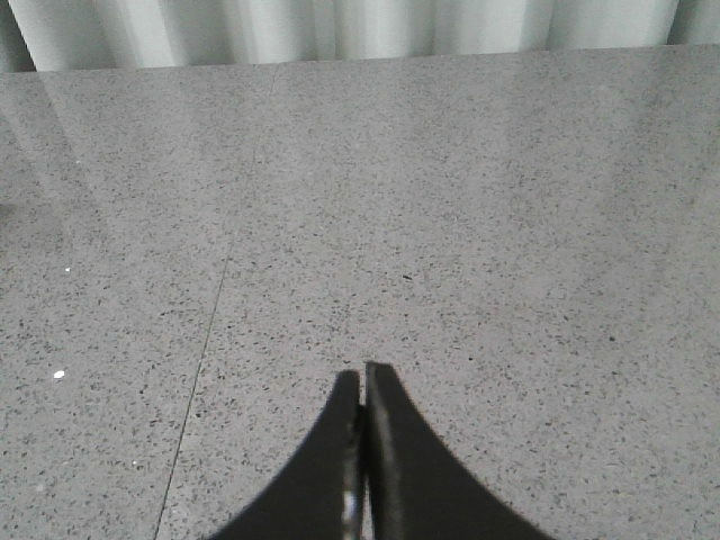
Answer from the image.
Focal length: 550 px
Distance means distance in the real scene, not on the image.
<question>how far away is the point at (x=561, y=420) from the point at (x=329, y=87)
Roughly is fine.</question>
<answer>42 cm.</answer>
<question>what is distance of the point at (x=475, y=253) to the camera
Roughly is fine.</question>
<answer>38 cm.</answer>
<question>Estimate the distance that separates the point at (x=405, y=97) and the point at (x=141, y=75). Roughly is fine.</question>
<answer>30 cm.</answer>
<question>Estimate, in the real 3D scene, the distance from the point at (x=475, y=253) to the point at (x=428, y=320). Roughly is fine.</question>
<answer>7 cm.</answer>
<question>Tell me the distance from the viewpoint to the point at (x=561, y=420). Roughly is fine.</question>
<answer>29 cm.</answer>
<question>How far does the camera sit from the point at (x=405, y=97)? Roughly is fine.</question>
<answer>56 cm.</answer>
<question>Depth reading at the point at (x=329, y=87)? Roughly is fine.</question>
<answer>58 cm.</answer>
